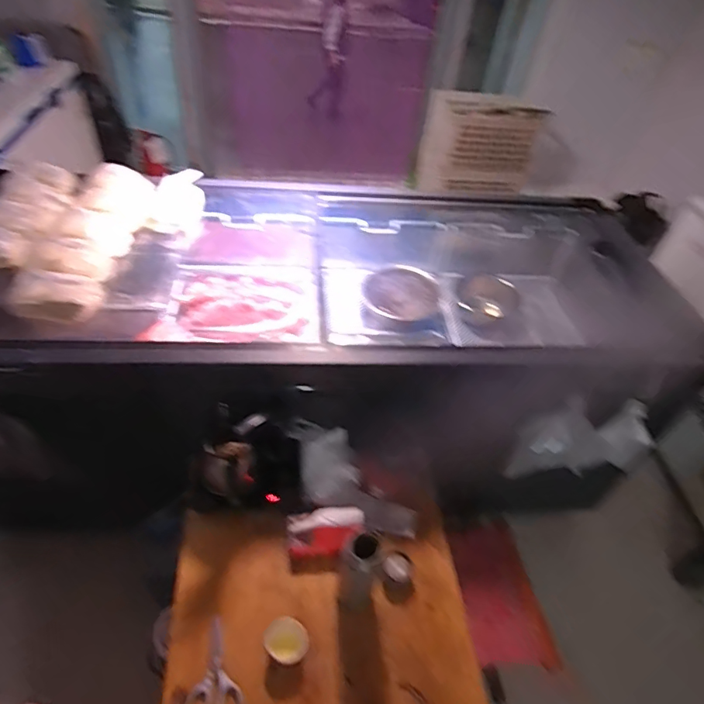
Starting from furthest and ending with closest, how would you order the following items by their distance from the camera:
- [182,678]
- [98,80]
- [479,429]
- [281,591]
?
[98,80] > [479,429] > [281,591] > [182,678]

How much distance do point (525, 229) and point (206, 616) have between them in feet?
5.053

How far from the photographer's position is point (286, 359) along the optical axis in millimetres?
1065

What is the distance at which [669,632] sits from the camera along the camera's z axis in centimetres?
169.5

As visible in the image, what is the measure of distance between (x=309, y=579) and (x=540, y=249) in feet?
4.579

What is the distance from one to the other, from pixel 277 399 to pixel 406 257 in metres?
0.865

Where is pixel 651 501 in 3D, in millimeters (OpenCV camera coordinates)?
(1143, 569, 1861)

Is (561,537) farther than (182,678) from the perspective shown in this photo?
Yes

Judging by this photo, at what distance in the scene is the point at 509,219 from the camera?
5.696 feet

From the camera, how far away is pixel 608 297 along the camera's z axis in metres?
1.772

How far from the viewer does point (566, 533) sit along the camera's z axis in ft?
6.530

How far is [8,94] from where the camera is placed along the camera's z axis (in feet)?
5.736

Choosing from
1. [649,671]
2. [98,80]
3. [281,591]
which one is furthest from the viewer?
[98,80]

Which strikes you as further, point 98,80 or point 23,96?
point 98,80

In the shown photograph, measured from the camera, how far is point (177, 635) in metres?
0.979

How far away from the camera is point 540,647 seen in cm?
115.1

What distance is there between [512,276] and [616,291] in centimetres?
36.3

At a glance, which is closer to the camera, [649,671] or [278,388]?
[278,388]

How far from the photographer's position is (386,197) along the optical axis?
1682 mm

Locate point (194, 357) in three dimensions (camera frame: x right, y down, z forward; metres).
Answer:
(-0.328, 0.010, 1.015)

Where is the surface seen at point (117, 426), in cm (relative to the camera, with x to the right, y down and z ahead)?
(-55.4, 17.5, 115.2)

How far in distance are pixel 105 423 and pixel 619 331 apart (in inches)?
66.65

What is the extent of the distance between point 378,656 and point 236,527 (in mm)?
407
